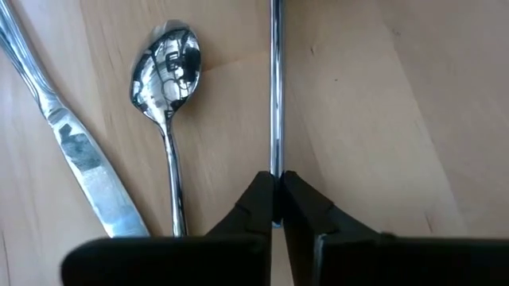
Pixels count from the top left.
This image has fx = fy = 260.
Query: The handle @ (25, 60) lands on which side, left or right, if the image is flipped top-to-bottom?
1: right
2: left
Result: 2: left
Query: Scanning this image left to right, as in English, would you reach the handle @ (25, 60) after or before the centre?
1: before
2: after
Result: 1: before
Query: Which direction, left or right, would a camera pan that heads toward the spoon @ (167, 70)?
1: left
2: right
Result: 1: left
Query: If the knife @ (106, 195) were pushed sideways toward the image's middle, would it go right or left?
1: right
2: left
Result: 1: right
